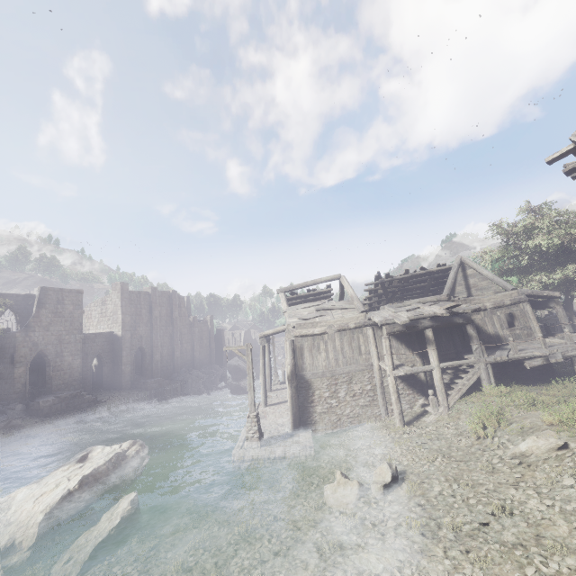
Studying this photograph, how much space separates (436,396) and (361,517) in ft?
31.0

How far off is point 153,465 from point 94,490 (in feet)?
15.4

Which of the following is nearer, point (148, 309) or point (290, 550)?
point (290, 550)

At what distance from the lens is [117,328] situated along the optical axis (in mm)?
34469

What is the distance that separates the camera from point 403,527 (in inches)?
296

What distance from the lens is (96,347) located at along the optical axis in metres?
32.2

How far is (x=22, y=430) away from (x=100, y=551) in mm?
17146

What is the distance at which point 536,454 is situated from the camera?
8.60 metres

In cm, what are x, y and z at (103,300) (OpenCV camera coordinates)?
(-2279, 150, 3566)

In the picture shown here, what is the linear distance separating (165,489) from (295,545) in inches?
300

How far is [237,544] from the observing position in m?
8.46

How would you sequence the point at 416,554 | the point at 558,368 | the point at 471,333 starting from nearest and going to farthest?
the point at 416,554
the point at 471,333
the point at 558,368

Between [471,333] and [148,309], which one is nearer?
[471,333]

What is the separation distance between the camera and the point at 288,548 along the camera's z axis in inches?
309

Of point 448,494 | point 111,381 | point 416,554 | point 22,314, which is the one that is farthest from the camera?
point 111,381

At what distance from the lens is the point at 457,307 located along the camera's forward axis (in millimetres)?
15734

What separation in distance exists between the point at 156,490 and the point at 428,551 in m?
11.2

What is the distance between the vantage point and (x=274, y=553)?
7.79 metres

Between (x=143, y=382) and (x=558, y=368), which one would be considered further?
(x=143, y=382)

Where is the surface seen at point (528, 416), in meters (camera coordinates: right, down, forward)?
(8.95, 4.77, 10.71)

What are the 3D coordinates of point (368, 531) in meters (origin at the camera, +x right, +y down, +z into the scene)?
(2.16, 6.51, 7.71)

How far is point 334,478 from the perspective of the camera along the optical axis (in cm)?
1111

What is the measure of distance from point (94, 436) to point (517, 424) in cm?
2497
